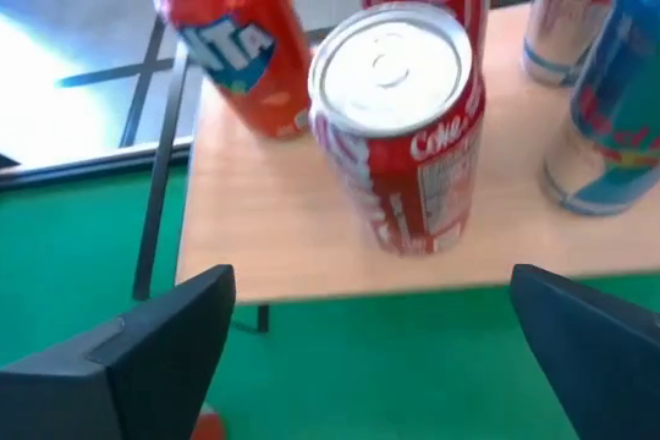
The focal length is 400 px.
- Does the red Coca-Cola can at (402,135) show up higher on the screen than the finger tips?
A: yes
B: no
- A
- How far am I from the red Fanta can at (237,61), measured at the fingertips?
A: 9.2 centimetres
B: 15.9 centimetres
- B
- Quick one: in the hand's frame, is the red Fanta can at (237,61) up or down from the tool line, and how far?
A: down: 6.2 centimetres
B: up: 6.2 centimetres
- B
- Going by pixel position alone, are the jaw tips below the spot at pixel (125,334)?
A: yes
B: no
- B
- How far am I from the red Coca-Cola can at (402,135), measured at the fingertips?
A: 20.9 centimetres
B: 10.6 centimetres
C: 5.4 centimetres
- C
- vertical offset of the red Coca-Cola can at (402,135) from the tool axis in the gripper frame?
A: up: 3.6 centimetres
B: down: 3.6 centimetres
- A
